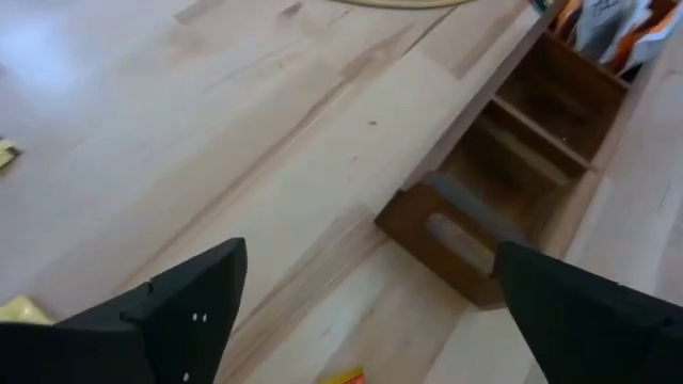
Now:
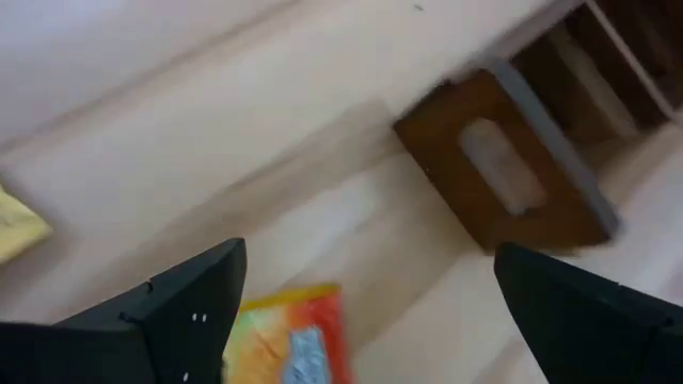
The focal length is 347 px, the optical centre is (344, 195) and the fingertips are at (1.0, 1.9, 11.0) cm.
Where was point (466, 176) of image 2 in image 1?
[442, 252]
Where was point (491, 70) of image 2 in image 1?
[427, 183]
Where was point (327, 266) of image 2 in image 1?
[349, 352]
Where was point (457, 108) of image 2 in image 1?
[415, 207]
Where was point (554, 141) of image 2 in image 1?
[492, 222]
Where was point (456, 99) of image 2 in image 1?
[413, 203]
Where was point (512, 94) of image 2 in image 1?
[450, 197]
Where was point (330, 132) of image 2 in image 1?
[327, 239]
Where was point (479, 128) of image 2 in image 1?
[437, 219]
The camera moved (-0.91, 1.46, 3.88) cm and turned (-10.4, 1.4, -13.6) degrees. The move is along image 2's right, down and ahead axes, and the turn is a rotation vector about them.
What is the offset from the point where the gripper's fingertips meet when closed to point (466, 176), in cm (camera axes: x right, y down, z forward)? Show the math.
Same point in image 1: (442, 252)
Lens distortion: small
With the camera's turn undone = (442, 252) rotated by (10.4, -1.4, 13.6) degrees = (423, 209)
Disparity in x = 423 - 466 = -43 px
Pixels from centre = 423 - 344 = 79 px
Depth = (focal length * move right - pixels from centre * move ahead) / disparity = (347 * (-0.91) - 79 * 3.88) / (-43) = (-315.77 - 306.52) / (-43) = -622.29 / (-43) = 14.5 cm
Right of the camera = (x - centre x) * depth / focal length = (466 - 344) * 14.5 / 347 = 5.1 cm
Down from the camera = (y - centre y) * depth / focal length = (176 - 195) * 14.5 / 347 = -0.8 cm
Offset = (right, down, depth) - fingertips = (5.1, -0.8, 14.5) - (1.0, 1.9, 11.0) = (4.1, -2.7, 3.5) cm
Is that point where the fingertips would close? no
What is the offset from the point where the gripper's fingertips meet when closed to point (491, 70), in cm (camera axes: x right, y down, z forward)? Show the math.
Same point in image 1: (427, 183)
Lens distortion: small
With the camera's turn undone = (427, 183) rotated by (10.4, -1.4, 13.6) degrees = (428, 139)
Disparity in y = 139 - 70 = 69 px
Pixels from centre = 139 - 195 = -56 px
Depth = (focal length * move down - pixels from centre * move ahead) / disparity = (347 * 1.46 - (-56) * 3.88) / 69 = (506.62 - (-217.28)) / 69 = 723.9 / 69 = 10.5 cm
Right of the camera = (x - centre x) * depth / focal length = (491 - 344) * 10.5 / 347 = 4.4 cm
Down from the camera = (y - centre y) * depth / focal length = (70 - 195) * 10.5 / 347 = -3.8 cm
Offset = (right, down, depth) - fingertips = (4.4, -3.8, 10.5) - (1.0, 1.9, 11.0) = (3.4, -5.7, -0.5) cm
Is that point where the fingertips would close? no
